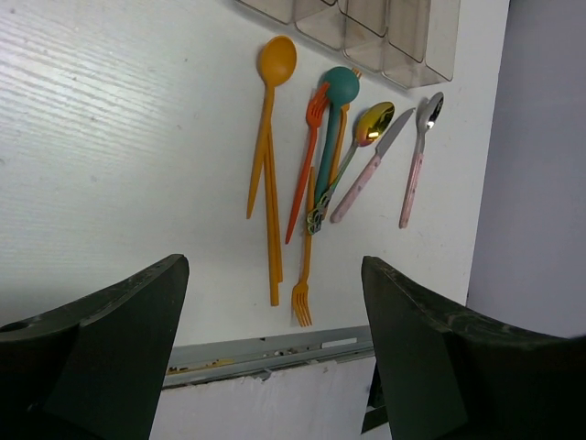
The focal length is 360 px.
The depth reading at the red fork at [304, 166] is 390 millimetres.
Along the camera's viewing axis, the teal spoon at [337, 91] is 388 millimetres out.
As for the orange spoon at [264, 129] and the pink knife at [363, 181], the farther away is the pink knife.
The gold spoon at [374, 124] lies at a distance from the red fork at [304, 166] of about 116 millimetres.
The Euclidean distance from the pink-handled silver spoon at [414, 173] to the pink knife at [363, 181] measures 124 millimetres.
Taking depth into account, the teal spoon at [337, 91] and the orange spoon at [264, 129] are 100 millimetres apart.
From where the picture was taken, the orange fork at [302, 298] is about 412 millimetres away.
